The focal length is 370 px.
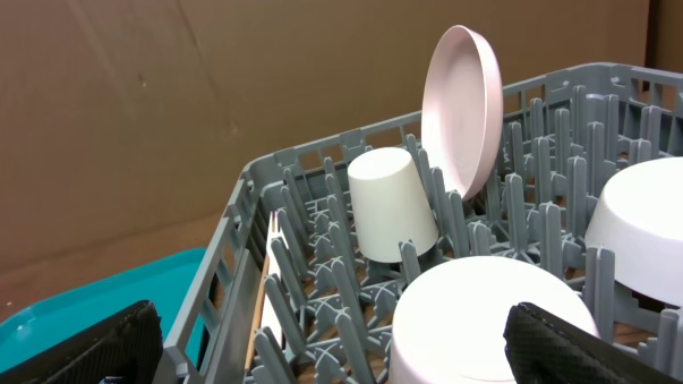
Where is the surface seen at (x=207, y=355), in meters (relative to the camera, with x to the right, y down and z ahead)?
(-0.097, 0.118, 0.264)

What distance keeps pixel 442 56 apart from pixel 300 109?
9.60 inches

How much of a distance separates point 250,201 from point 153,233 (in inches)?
11.23

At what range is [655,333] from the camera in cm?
25.4

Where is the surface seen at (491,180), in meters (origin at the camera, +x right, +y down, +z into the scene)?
(0.153, -0.012, 0.379)

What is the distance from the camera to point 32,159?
0.592m

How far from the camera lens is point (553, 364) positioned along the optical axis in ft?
0.254

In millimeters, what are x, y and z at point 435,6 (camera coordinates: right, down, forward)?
(136, -269, 529)

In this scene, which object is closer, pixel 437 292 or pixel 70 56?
pixel 437 292

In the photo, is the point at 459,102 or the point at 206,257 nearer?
the point at 206,257

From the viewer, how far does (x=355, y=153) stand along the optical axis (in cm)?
50.8

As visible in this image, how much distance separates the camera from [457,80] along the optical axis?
40.9cm

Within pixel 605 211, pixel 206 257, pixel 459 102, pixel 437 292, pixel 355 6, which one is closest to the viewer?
pixel 437 292

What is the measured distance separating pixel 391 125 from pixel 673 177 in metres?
0.302

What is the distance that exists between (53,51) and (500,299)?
656 mm

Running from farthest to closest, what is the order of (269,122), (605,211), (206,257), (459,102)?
(269,122)
(459,102)
(206,257)
(605,211)

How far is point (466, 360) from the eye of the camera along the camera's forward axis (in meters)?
0.172

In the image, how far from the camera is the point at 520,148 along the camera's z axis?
1.448 ft

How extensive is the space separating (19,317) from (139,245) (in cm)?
17.8

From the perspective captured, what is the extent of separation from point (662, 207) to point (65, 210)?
80.2 centimetres

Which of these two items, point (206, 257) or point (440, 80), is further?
point (440, 80)

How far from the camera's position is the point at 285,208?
1.730ft

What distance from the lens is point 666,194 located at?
0.788 ft
